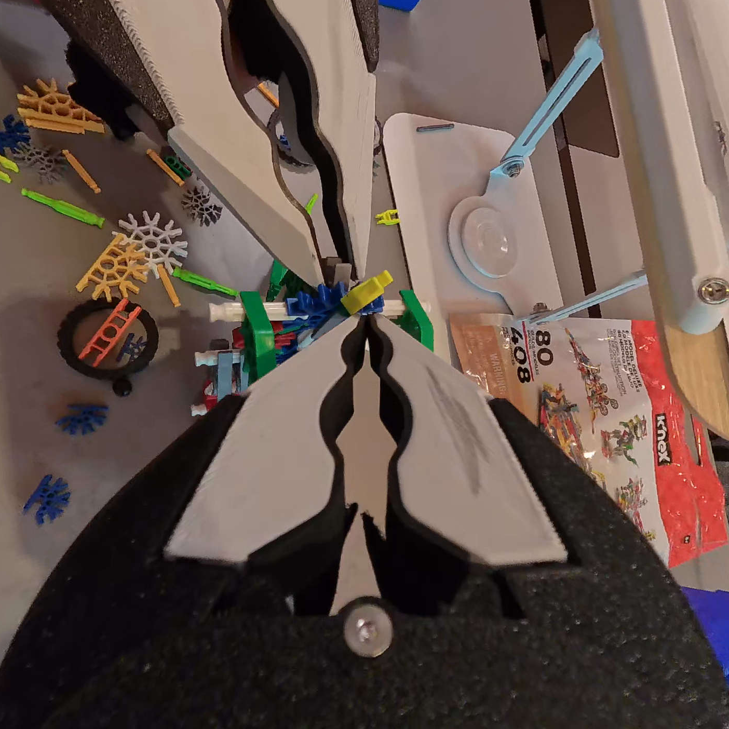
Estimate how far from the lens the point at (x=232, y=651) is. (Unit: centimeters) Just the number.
5.0

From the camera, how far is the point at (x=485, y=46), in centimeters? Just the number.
40.7

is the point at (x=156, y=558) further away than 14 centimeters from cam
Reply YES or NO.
NO

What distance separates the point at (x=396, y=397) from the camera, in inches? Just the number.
4.0

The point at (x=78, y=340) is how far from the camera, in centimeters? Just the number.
22.1

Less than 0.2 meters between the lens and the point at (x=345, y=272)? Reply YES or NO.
YES

